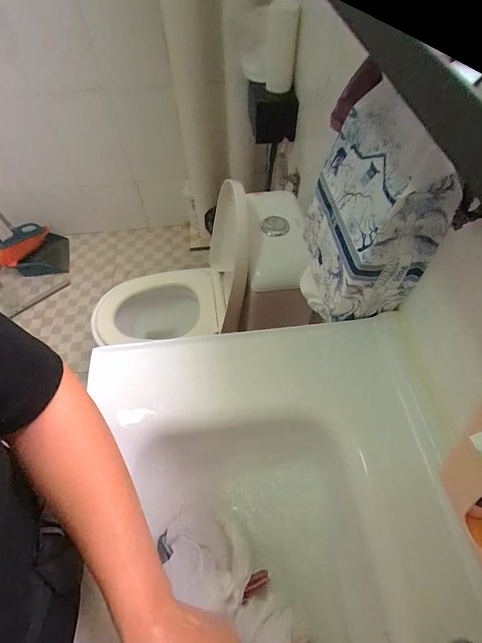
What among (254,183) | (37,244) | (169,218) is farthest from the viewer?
(169,218)

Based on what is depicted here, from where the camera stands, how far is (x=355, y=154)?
46.5cm

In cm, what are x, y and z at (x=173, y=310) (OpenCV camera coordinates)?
(-23.8, -3.7, 117.1)

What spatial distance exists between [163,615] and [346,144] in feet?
1.888

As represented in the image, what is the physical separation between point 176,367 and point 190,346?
0.039m

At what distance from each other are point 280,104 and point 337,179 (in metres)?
0.594

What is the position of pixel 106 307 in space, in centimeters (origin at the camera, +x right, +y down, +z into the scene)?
(-46.5, -4.8, 115.1)

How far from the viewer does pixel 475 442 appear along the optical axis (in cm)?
19.7

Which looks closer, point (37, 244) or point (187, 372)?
point (187, 372)

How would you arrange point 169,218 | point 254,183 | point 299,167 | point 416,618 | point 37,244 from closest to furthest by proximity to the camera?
1. point 416,618
2. point 299,167
3. point 254,183
4. point 37,244
5. point 169,218

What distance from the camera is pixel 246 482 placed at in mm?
505

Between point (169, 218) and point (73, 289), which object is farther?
point (169, 218)

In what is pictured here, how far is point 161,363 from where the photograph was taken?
51.8 cm

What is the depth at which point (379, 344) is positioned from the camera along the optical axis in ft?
1.602

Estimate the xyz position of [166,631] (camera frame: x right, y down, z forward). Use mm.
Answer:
(-59, 248, 266)

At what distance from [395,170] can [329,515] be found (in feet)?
1.541

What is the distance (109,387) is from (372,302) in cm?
41.7

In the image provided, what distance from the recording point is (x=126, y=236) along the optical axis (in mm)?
1799

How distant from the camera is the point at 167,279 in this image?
117.0 cm

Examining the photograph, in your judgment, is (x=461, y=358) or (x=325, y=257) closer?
(x=461, y=358)

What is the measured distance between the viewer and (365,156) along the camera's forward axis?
17.52 inches

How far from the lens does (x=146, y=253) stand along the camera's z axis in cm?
175.0

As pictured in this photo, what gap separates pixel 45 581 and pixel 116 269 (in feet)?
4.880
